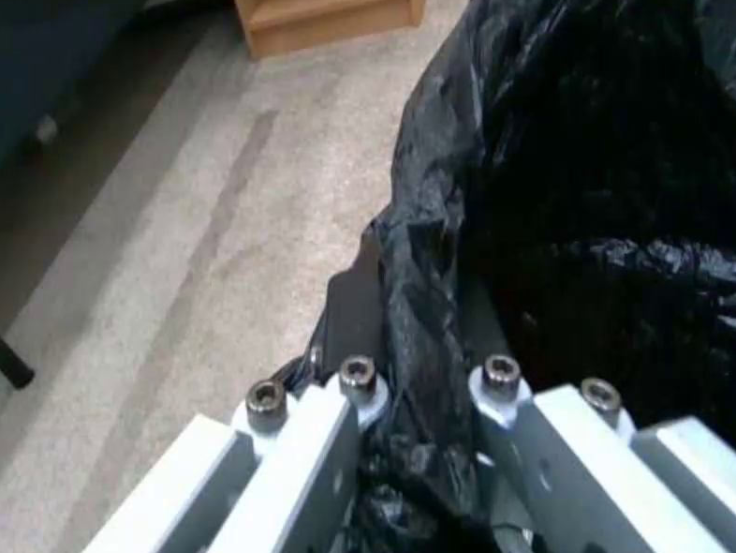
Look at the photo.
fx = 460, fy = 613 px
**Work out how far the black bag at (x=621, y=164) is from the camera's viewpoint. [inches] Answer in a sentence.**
That's 7.1 inches.

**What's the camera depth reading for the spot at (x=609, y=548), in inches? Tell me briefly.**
Around 2.8 inches.

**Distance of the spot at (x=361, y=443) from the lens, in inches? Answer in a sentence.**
That's 3.9 inches.

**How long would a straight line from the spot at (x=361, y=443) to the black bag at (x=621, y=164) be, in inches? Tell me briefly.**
Approximately 5.6 inches.

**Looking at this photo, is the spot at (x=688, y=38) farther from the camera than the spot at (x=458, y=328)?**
Yes

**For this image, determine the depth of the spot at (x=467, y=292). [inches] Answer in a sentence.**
I'd say 4.9 inches.

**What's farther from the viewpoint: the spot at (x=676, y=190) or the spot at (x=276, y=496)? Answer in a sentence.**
The spot at (x=676, y=190) is the more distant one.

